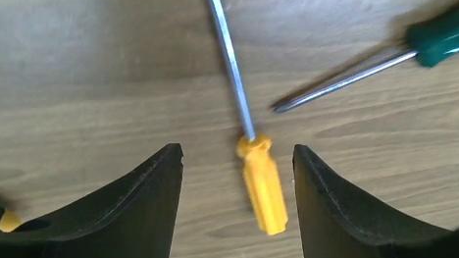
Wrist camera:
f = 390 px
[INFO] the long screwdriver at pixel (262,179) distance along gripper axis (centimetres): 1.6
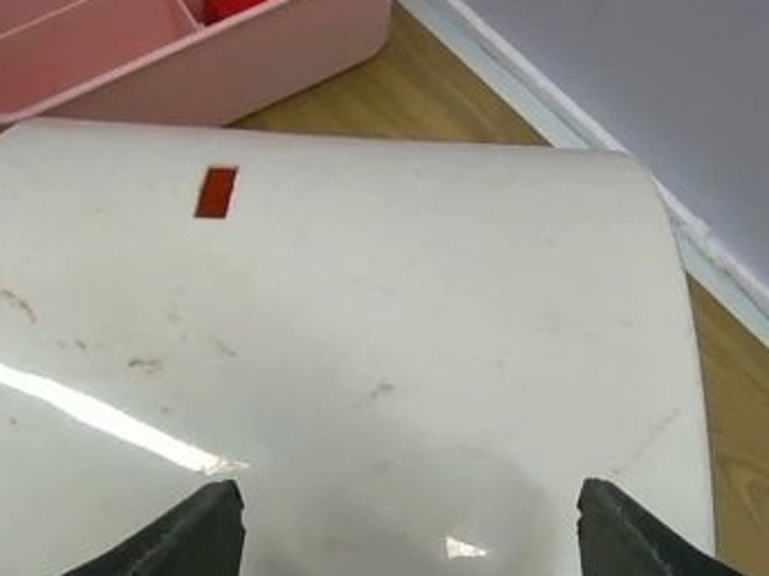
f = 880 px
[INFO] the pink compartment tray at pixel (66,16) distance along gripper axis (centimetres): 33.8
